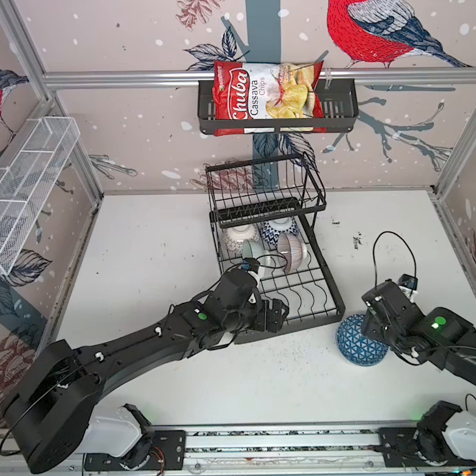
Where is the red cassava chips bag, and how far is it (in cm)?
(242, 90), 89.0 cm
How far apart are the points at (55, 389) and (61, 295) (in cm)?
63.7
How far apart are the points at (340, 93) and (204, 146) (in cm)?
43.6
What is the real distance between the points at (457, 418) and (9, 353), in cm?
95.2
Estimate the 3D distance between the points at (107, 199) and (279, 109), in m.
0.688
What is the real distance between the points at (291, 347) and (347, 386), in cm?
15.2
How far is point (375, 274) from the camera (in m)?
0.618
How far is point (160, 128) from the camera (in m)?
1.087
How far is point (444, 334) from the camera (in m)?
0.543
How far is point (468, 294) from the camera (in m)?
0.992
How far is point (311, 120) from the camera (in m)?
0.900
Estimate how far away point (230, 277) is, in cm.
64.3
